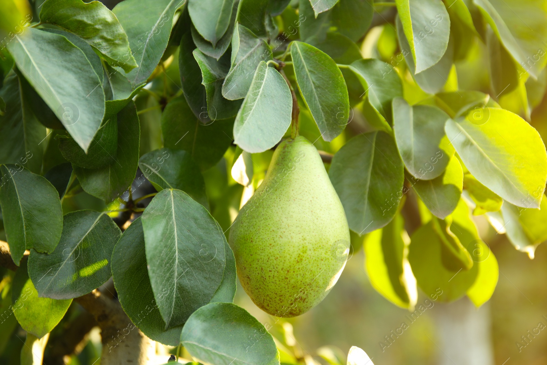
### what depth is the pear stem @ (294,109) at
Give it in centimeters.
32.0 cm

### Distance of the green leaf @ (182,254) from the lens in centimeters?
25.4 cm

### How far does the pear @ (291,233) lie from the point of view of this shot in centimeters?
27.5 cm

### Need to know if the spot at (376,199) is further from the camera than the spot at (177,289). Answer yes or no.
yes

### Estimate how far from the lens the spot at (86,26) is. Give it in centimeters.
26.1 cm

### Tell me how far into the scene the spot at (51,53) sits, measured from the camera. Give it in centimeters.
24.3 cm

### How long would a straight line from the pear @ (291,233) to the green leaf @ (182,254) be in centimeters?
5.7 cm

